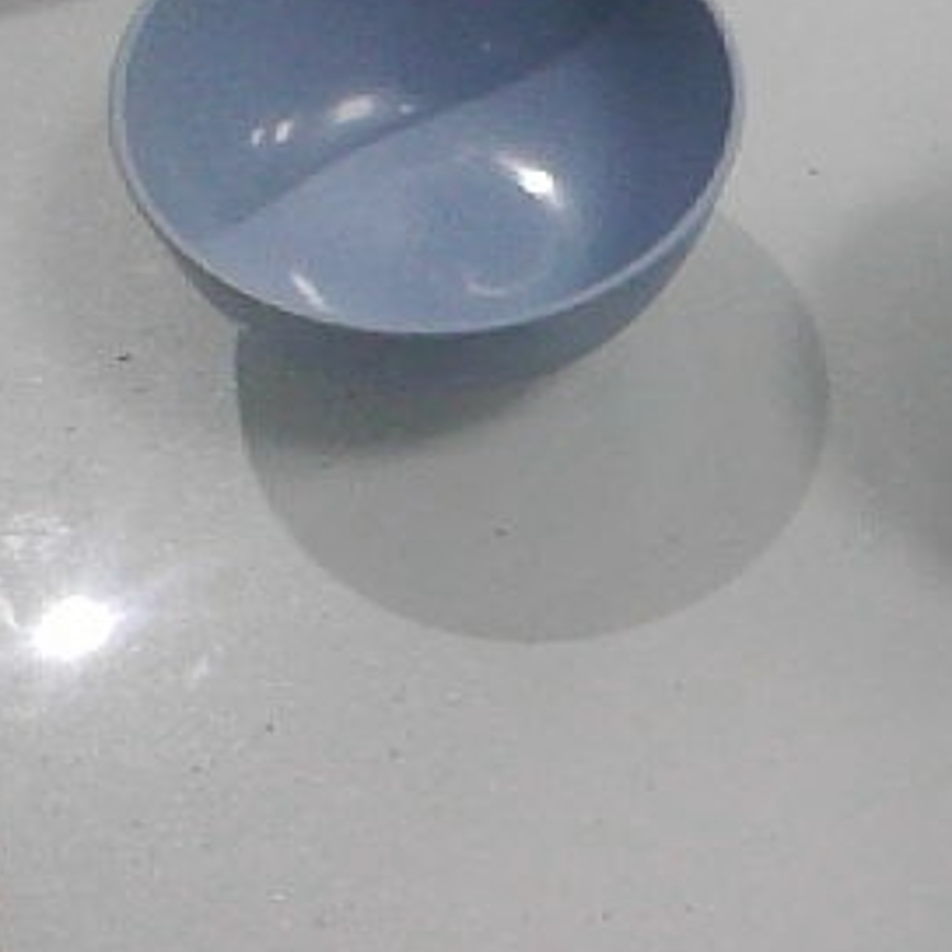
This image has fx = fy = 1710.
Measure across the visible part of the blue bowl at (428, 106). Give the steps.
True size ≈ 13.3 cm
Opposite edges: (113, 84), (728, 158)
Apparent size = √((728 - 113)² + (158 - 84)²) = 619 px
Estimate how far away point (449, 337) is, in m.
0.34
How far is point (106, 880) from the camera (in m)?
0.34
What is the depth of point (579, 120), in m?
0.42
